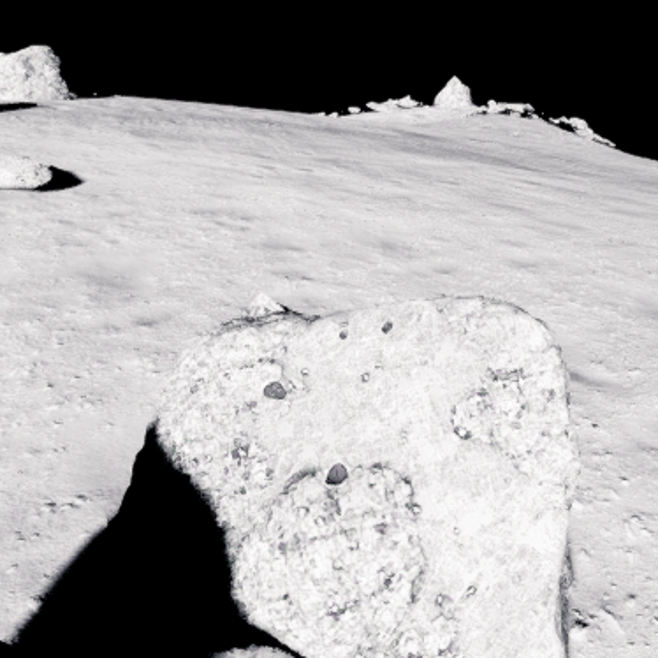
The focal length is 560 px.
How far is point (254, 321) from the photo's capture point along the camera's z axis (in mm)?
3845

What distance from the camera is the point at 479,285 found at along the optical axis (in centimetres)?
793

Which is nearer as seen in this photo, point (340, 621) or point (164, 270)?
point (340, 621)

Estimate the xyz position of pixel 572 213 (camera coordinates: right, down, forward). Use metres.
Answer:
(5.36, -2.53, 11.72)

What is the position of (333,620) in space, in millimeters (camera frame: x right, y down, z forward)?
(35, 1361, 2710)

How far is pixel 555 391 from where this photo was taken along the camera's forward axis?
2.87m

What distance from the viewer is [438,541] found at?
110 inches

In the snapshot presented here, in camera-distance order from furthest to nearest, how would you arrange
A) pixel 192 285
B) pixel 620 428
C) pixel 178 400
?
pixel 192 285
pixel 620 428
pixel 178 400

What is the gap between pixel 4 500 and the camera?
15.0 feet

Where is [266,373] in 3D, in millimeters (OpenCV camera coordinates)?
(-340, 251, 3301)

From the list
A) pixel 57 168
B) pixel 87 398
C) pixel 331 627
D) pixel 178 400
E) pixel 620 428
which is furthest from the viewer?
pixel 57 168

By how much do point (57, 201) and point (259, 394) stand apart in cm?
934

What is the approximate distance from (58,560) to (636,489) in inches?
171

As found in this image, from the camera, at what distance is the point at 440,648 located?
9.16ft

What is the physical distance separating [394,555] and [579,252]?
811cm

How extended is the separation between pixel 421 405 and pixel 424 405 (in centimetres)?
2

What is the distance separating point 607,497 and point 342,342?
2767 mm

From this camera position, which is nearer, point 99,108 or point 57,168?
point 57,168

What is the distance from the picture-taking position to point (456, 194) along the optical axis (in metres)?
12.7

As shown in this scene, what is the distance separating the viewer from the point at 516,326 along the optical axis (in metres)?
2.91

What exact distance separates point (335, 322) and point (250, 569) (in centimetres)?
140

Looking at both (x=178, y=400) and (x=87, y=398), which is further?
(x=87, y=398)

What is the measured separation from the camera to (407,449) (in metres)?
2.90
